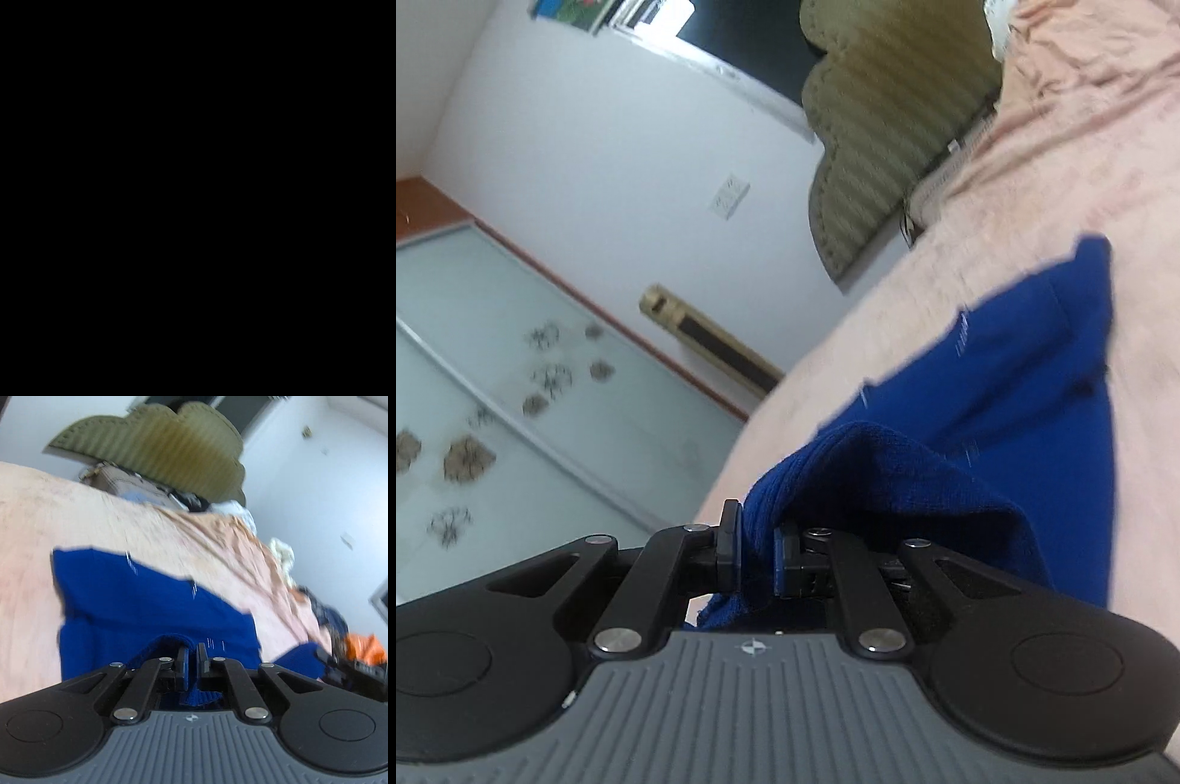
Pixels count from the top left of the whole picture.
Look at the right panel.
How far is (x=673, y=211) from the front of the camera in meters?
1.68

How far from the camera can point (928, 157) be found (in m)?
1.41

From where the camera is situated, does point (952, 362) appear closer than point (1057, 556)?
No

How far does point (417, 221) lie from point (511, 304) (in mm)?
736

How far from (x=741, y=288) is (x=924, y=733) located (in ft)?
5.97

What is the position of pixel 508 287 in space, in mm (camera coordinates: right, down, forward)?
(-1175, -461, 1615)

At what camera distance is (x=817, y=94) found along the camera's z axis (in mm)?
1357

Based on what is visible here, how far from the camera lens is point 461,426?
1.09m

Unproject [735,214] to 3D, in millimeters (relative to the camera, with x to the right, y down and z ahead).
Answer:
(-197, -693, 1654)

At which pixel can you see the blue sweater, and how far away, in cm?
(1028,387), 28.4 cm

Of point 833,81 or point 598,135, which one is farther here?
point 598,135

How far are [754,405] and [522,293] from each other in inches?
45.26

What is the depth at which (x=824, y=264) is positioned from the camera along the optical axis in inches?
65.71

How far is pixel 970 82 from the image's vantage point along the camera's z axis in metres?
1.24

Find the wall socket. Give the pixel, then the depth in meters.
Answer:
(730, 194), 1.622 meters

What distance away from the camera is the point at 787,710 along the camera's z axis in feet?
0.14

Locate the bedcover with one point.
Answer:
(1168, 181)

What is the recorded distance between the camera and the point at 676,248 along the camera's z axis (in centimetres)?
174.7

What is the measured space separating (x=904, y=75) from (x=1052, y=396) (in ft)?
5.04

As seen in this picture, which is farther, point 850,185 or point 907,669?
point 850,185
